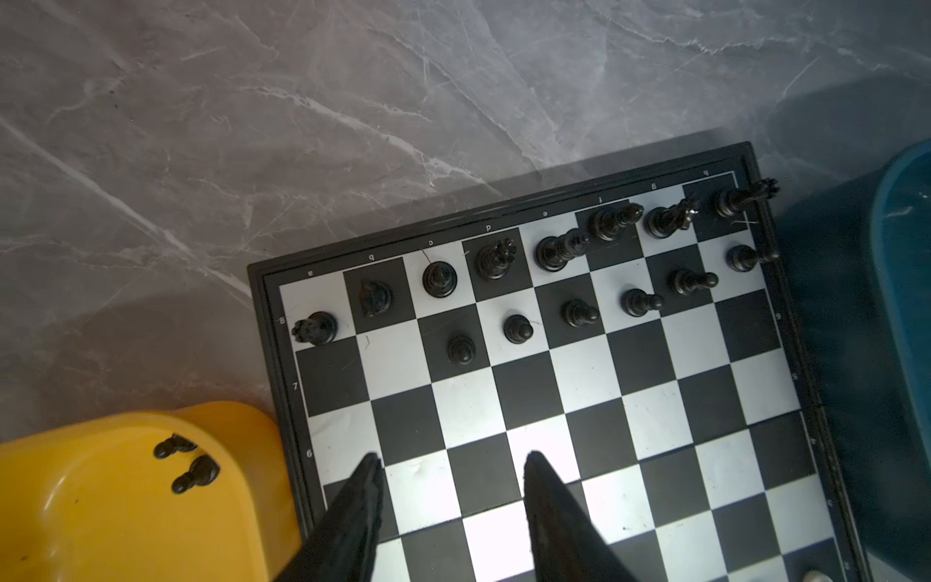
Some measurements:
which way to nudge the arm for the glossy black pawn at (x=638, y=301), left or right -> Right.
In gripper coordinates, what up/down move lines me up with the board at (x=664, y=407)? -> 6.0 centimeters down.
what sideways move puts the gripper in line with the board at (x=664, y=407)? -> 12.6 centimeters right.
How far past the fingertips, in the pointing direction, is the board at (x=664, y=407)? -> 8.0 centimeters.
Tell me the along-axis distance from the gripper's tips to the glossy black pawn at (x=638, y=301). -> 9.9 centimeters.
